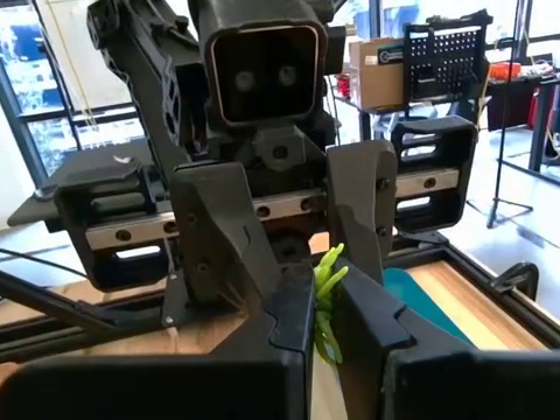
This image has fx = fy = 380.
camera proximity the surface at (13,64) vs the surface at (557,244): The surface at (557,244)
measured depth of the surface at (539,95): 2.83 meters
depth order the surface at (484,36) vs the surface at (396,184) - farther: The surface at (484,36)
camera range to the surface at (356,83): 2.27 meters
